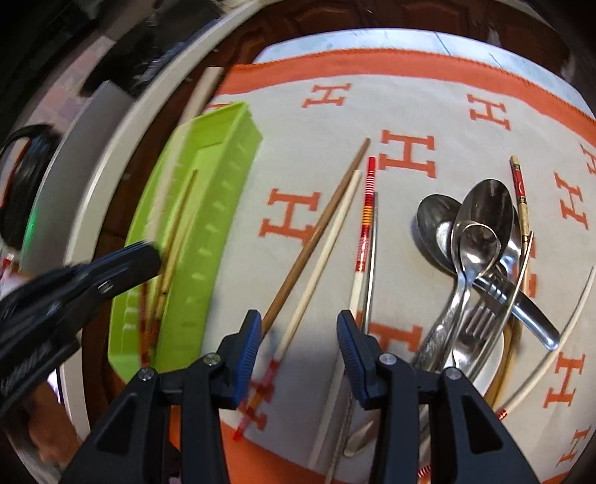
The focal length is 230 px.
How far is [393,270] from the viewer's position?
5.37 inches

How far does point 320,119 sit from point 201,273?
18.1cm

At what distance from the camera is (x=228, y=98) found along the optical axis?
0.273 metres

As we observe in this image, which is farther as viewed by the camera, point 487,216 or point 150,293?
point 150,293

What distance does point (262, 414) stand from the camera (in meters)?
0.141

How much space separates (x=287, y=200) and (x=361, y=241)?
7.2cm

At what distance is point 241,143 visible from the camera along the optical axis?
0.620ft

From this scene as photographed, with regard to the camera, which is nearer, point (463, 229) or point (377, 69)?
point (463, 229)

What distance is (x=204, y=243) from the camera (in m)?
0.171

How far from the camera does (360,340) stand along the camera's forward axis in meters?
0.090

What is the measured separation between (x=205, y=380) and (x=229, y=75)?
0.423 m

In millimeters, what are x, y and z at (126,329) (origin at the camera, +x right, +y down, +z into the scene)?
(-199, 86, 198)

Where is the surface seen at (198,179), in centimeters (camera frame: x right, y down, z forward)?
(-11.7, -9.0, 23.8)

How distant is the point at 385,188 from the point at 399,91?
12.5 cm

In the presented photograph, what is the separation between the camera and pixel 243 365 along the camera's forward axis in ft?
0.261

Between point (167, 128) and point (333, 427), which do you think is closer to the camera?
point (333, 427)

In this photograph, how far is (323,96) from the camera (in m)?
0.203

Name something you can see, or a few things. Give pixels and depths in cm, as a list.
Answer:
- fork (476, 324): 9.9 cm
- tray (209, 238): 17.6 cm
